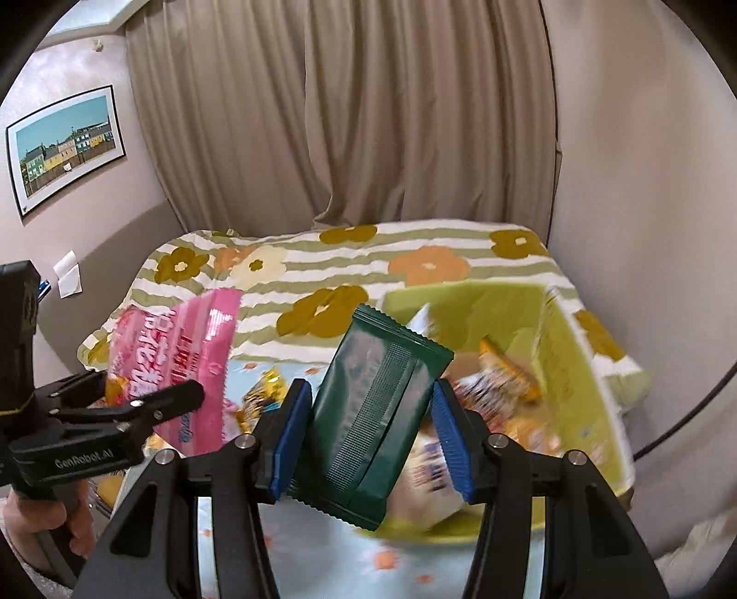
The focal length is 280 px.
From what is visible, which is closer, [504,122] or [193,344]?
[193,344]

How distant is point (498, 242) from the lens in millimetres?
1052

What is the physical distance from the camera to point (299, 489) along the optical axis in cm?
9.7

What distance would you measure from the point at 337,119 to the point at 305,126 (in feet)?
0.501

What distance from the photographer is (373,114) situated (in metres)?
1.041

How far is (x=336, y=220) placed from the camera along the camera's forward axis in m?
1.446

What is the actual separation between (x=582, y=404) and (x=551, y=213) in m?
1.260

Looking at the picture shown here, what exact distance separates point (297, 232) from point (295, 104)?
74.0cm

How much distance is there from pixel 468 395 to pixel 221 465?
0.296 metres

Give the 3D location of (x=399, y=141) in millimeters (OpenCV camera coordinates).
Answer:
(151, -832, 1168)

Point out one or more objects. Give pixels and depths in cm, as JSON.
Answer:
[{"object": "yellow-green box", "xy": [570, 359], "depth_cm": 28.3}, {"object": "pink bag", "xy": [184, 364], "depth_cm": 14.9}, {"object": "dark green snack packet", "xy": [373, 414], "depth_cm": 10.7}]

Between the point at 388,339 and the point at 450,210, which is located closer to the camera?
the point at 388,339

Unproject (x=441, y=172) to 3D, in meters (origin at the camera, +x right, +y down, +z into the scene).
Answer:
(0.352, -0.688, 1.210)

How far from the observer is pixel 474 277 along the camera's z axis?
2.962 ft

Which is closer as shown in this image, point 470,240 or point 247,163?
point 470,240

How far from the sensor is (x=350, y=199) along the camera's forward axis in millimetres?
1364

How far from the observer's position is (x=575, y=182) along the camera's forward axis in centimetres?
85.8

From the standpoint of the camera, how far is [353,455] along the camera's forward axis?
0.332 feet
